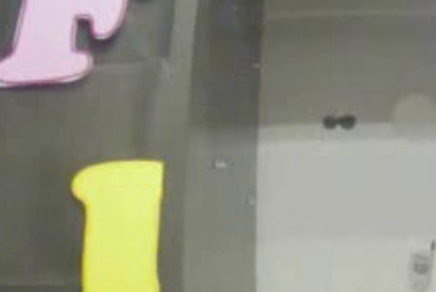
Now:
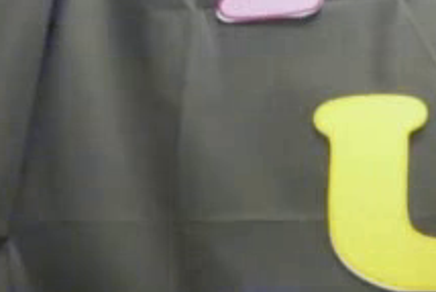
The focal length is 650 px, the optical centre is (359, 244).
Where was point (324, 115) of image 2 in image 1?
[82, 181]
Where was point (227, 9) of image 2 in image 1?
[1, 73]
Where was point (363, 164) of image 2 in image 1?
[115, 230]
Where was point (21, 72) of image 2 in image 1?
out of view
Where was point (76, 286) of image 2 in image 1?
out of view
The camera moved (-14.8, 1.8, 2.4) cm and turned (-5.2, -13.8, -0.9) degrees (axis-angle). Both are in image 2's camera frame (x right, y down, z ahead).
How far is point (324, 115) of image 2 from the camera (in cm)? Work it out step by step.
Same point in image 1: (82, 181)
Lens distortion: too large to triangulate
Depth by eye ≈ 102.3 cm
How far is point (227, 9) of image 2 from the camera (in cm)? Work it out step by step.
Same point in image 1: (1, 73)
Lens distortion: too large to triangulate
Depth by eye ≈ 109.6 cm
